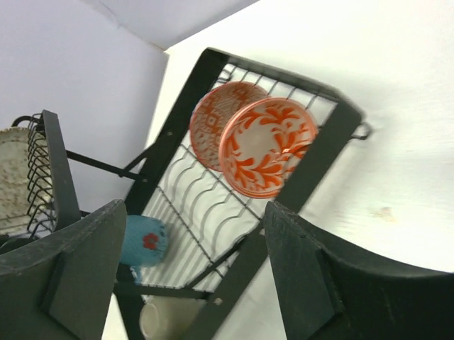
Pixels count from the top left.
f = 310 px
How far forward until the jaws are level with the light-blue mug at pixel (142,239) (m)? The light-blue mug at pixel (142,239): 0.138 m.
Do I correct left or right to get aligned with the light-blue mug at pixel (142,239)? The light-blue mug at pixel (142,239)? left.
